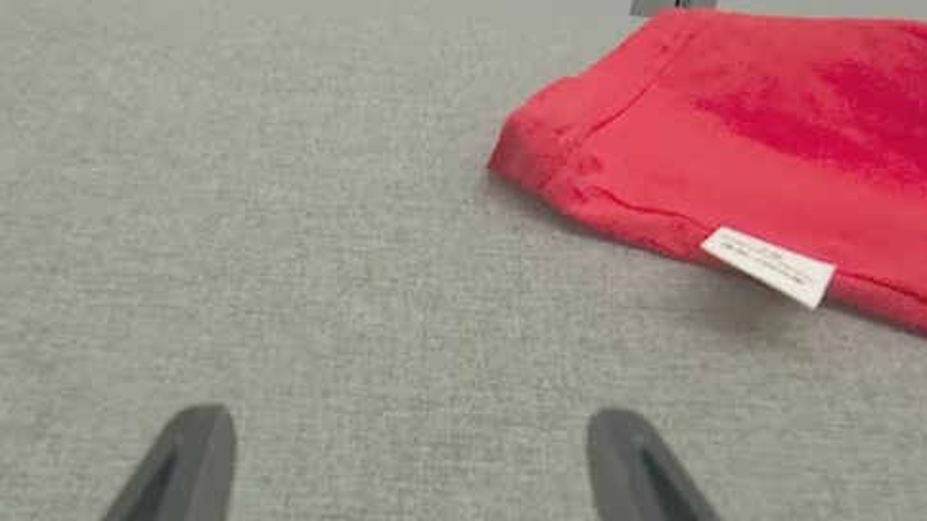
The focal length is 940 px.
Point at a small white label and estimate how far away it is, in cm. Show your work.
Location: (790, 271)
Edge pixels: (708, 241), (827, 288)
Apparent size = √((827 - 708)² + (288 - 241)²) = 128 px
Actual size ≈ 2.7 cm
Depth = focal length × actual size / apparent size = 940 × 2.7 / 128 = 19.8 cm
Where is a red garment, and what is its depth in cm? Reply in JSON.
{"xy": [849, 146], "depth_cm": 26.6}
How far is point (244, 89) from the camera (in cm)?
27.7
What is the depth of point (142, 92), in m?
0.270
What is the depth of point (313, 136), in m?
0.257
